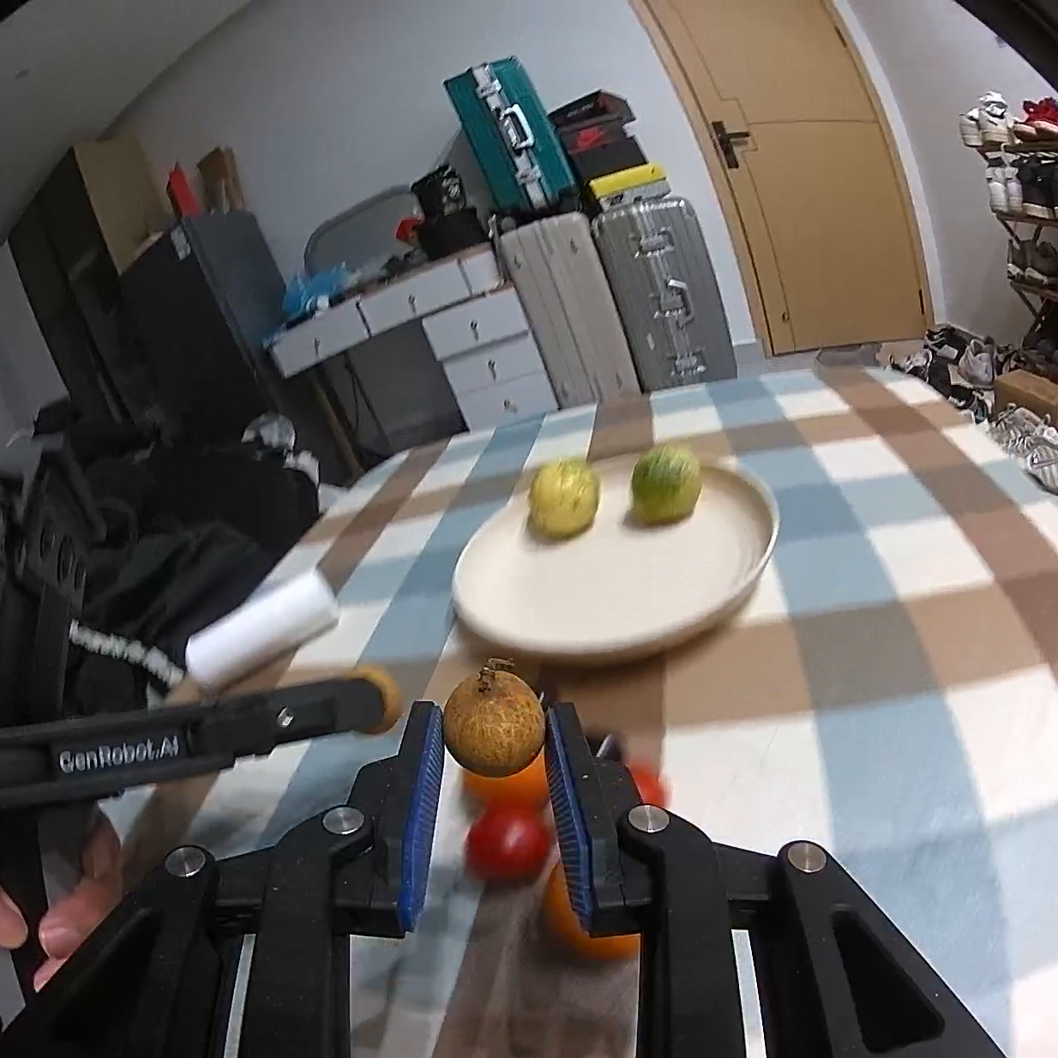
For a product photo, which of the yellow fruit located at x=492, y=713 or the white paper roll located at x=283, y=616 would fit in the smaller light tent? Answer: the yellow fruit
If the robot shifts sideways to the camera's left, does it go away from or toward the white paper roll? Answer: toward
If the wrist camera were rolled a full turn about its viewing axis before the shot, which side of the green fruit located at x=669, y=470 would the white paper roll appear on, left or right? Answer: left
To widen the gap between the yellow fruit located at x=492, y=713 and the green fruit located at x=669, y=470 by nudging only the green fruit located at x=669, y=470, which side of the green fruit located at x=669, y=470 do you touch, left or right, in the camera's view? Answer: left
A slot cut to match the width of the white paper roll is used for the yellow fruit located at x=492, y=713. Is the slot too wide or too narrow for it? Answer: too wide
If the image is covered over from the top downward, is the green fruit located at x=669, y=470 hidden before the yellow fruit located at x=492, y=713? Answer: yes
